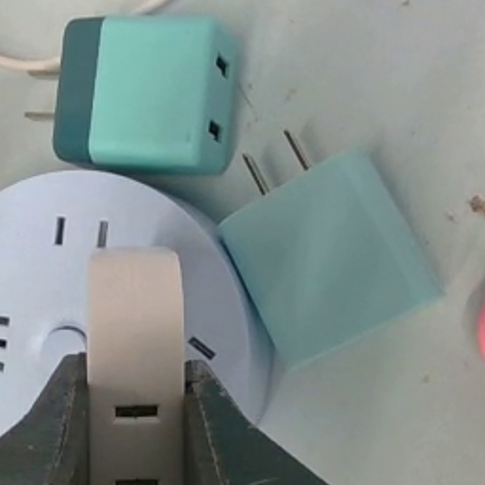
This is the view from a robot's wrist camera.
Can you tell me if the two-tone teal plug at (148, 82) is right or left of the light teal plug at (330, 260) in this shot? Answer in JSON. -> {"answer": "left"}
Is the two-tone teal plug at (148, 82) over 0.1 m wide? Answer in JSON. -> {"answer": false}
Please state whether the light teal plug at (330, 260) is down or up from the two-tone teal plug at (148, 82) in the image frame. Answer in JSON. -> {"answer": "down"}
